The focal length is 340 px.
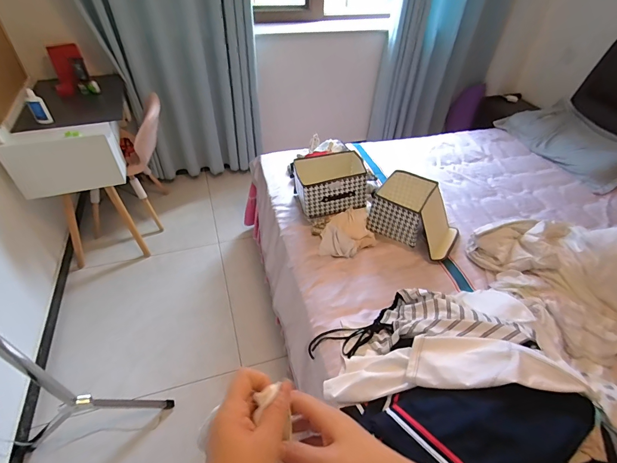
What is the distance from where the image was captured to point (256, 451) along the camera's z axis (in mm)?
280

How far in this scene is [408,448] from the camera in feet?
2.397

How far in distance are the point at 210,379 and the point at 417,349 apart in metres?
0.952

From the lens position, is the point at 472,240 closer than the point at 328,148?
Yes

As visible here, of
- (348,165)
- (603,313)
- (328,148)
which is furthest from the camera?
(328,148)

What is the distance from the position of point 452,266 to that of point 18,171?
183.0cm

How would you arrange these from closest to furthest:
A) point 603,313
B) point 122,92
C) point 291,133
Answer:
point 603,313
point 122,92
point 291,133

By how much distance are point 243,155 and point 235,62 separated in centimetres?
63.6

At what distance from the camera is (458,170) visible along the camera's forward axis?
1.793 m

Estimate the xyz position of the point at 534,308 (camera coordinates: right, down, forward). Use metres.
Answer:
(0.705, 0.241, 1.064)

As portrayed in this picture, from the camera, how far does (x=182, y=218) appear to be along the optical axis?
2239 mm

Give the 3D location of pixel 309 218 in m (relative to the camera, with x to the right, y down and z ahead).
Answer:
(0.004, -0.052, 1.386)

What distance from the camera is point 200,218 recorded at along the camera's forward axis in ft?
7.327

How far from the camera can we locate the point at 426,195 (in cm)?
140.2

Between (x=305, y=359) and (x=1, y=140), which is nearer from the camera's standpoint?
(x=305, y=359)

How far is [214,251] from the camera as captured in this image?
201.6 centimetres

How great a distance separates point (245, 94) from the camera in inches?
90.13

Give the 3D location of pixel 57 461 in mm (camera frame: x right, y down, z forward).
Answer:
(-906, 829, 1227)

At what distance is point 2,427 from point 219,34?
2.124 metres

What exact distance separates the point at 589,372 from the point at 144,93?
2.493 meters

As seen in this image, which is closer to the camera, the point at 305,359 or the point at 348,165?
the point at 305,359

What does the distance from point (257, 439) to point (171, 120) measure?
93.26 inches

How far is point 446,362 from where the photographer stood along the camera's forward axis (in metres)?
0.821
